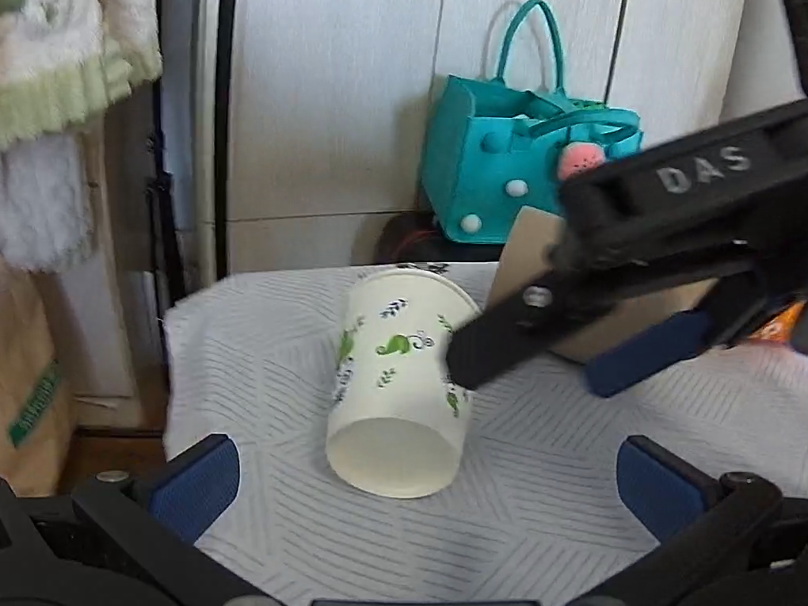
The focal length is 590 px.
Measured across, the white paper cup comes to 5.2cm.
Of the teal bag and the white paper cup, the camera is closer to the white paper cup.
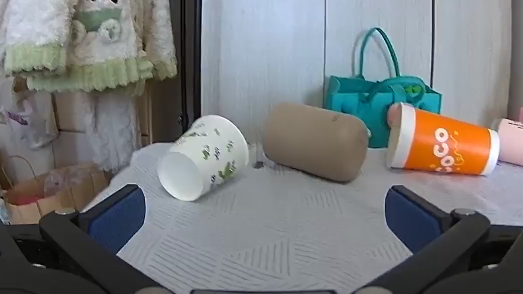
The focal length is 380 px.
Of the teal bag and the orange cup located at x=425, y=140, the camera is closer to the orange cup.
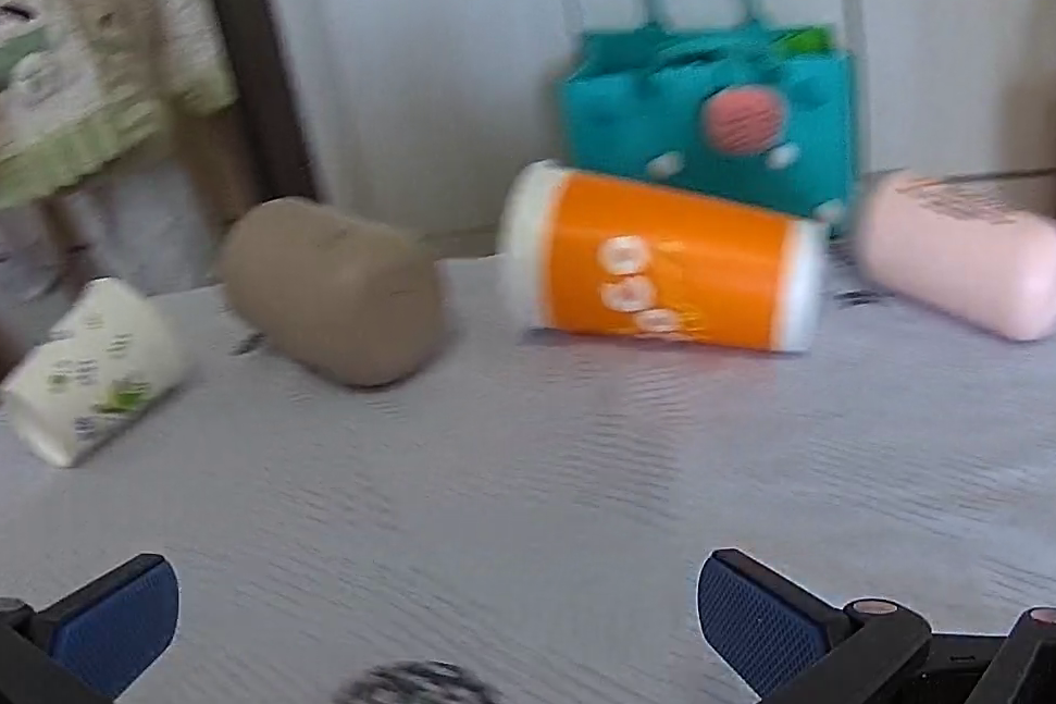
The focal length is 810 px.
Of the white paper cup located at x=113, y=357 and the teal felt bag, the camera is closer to the white paper cup.
